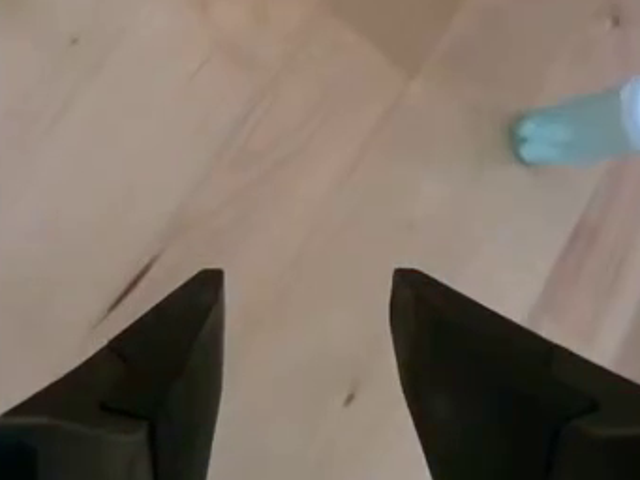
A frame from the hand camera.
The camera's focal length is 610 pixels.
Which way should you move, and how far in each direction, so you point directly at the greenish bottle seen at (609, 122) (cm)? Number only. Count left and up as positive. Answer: [-10.8, 1.1]
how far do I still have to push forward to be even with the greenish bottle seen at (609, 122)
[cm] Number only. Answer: 9.9
